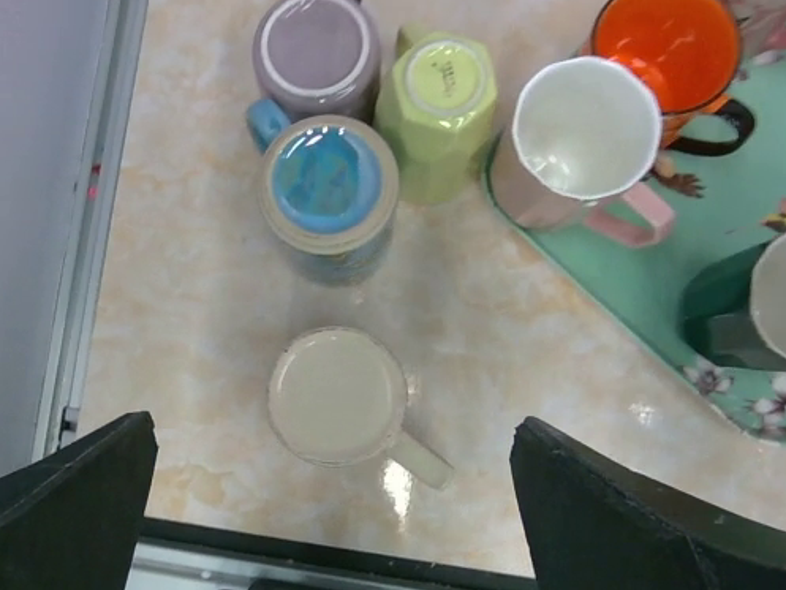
Operator: If we only count the gripper's forward direction, how far is the mauve mug at (x=313, y=40) from the fingertips?
Robot: 32 centimetres from the fingertips.
Operator: Still short of the tray at (x=725, y=198) after the jaws advance 68 centimetres straight ahead? Write 1 for yes and 0 for no.
Robot: 0
Operator: How far does the mauve mug at (x=313, y=40) sit to either side of the jaws?
Robot: 1 centimetre to the left to line up with the mauve mug at (x=313, y=40).
Operator: Lateral shift needed to align the end effector with the tray at (x=725, y=198)?
Robot: Looks like 29 centimetres to the right.
